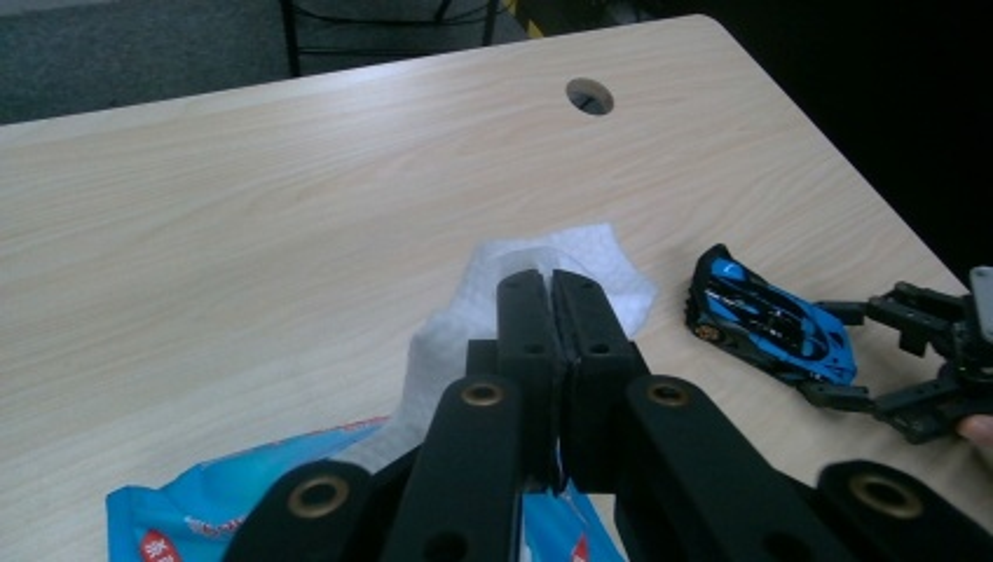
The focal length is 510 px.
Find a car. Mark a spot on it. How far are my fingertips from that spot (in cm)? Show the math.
Where the fingertips would meet: at (540, 315), depth ~ 11.4 cm
Car: at (757, 321), depth ~ 37.1 cm
Forward = object depth - fingertip depth = 37.1 - 11.4 = 25.7 cm
Right of the fingertips ~ 18.1 cm
Down from the fingertips ~ 2.2 cm
Straight-line distance = sqrt(forward**2 + right**2 + down**2) = sqrt(25.7**2 + 18.1**2 + 2.2**2) = 31.5 cm
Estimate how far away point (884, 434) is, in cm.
38.7
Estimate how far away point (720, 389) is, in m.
0.369
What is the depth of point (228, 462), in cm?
23.4
